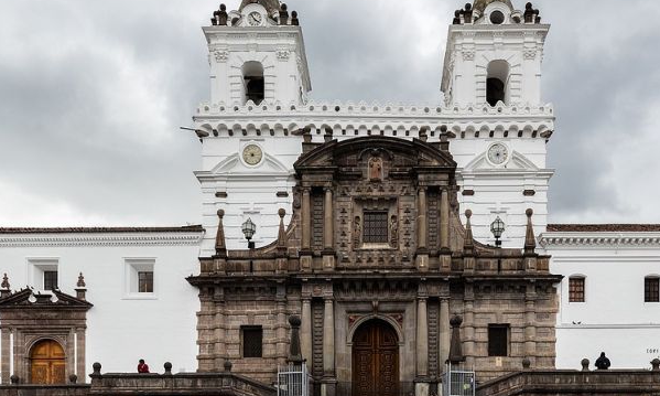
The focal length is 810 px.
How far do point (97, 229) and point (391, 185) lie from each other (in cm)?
1337

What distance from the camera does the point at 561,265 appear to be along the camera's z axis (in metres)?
36.4

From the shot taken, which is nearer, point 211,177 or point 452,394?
point 452,394

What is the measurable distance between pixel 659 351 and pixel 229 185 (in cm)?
2079

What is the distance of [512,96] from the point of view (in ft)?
125

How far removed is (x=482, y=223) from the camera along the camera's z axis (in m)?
36.7

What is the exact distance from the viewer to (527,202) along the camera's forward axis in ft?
121

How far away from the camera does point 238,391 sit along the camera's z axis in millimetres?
29275

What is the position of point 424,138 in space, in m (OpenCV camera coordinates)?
(4.42, -2.77, 37.38)

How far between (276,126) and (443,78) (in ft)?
42.3

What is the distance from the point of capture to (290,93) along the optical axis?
38.5m

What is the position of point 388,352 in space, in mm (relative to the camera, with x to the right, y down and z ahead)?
(2540, 6655, 35075)

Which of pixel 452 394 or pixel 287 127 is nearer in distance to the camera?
pixel 452 394

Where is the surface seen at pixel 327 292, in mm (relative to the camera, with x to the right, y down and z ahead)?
(-76, 4040, 34754)

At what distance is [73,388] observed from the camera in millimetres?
30409

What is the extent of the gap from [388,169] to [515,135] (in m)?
6.34

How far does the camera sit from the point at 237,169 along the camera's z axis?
1475 inches

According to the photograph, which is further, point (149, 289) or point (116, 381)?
point (149, 289)

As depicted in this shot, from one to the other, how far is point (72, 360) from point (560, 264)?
22027mm

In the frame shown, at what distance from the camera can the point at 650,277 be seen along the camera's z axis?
36300mm

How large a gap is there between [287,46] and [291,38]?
48cm
